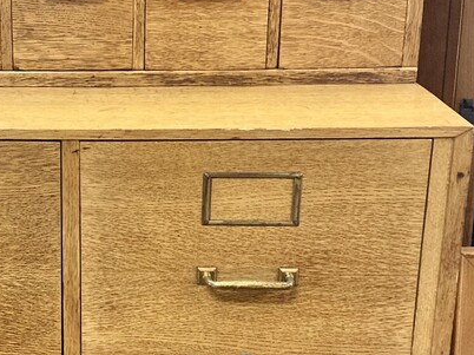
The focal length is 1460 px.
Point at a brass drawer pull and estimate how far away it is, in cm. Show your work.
Location: (247, 284)
Edge pixels: (196, 280), (296, 281)
Span in pixels = √((296 − 196)² + (281 − 280)²) = 100 px
True span ≈ 10.5 cm
Distance from the camera = focal length × true span / span in pixels = 1460 × 10.5 / 100 = 153.3 cm
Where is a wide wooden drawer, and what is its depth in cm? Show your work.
Location: (251, 252)
Edge pixels: (81, 260), (421, 245)
Span in pixels = √((421 − 81)² + (260 − 245)²) = 340 px
True span ≈ 35.7 cm
Distance from the camera = focal length × true span / span in pixels = 1460 × 35.7 / 340 = 153.3 cm
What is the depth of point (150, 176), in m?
1.508
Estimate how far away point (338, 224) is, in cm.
152.0
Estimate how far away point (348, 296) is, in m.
1.543
